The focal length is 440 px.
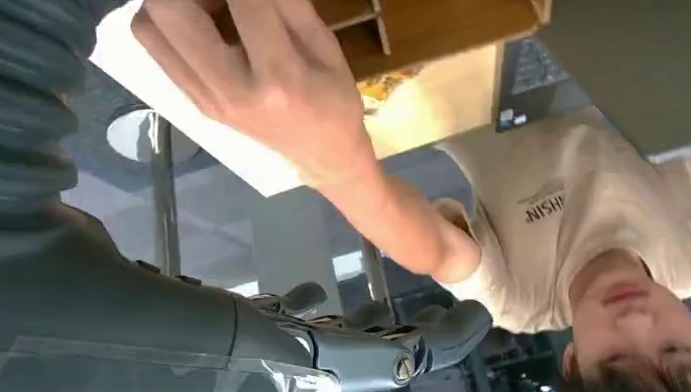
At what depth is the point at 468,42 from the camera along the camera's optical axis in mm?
271

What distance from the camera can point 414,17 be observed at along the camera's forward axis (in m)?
0.290

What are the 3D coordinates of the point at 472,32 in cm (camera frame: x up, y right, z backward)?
(10.3, 8.1, -27.3)

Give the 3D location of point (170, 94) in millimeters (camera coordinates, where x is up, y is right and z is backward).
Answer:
(98, -169, -434)

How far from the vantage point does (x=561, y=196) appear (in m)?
0.626

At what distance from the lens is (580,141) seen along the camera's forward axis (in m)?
0.628

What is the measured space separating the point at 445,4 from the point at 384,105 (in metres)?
0.259

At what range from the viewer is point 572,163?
62.5cm

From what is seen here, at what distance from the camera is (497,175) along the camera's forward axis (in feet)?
2.229

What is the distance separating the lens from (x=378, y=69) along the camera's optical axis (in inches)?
10.99

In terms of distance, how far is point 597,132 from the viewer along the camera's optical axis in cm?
62.8

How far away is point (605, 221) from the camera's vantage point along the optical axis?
0.592 meters

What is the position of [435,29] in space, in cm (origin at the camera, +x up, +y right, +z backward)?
(10.8, 5.9, -28.2)
